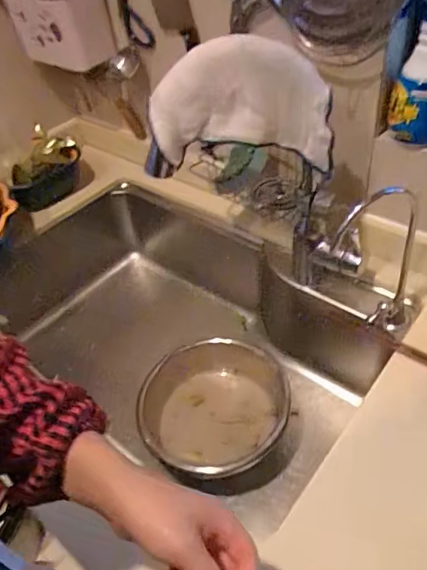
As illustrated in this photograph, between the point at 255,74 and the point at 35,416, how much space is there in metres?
0.42

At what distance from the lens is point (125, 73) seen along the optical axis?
33.91 inches

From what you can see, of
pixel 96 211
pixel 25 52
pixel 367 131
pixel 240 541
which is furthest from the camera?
pixel 96 211

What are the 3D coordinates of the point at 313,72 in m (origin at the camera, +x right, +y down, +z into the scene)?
(0.114, -0.242, 0.532)

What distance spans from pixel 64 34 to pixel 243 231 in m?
0.47

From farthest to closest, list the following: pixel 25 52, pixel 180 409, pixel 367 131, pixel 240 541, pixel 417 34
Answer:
pixel 25 52 > pixel 180 409 > pixel 367 131 > pixel 417 34 > pixel 240 541

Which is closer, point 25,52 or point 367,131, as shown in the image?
point 367,131

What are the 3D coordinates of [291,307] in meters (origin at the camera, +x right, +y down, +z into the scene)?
(0.133, 0.039, 0.822)

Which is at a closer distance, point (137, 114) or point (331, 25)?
point (331, 25)

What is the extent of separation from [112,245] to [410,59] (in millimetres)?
740

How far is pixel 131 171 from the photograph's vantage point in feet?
3.56

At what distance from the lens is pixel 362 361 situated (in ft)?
2.42

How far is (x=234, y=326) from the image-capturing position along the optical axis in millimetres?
984

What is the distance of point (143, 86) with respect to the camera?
884 millimetres

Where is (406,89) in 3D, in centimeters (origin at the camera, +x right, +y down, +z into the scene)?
(24.2, -24.6, 58.4)

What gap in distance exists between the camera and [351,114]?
0.67m

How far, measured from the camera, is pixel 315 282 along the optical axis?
772 mm

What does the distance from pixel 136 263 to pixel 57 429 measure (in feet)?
2.46

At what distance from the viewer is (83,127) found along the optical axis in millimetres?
1092

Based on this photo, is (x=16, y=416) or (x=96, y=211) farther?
(x=96, y=211)

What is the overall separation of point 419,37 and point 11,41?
0.74 meters

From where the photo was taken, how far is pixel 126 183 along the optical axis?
1.02 metres

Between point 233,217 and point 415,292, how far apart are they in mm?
348
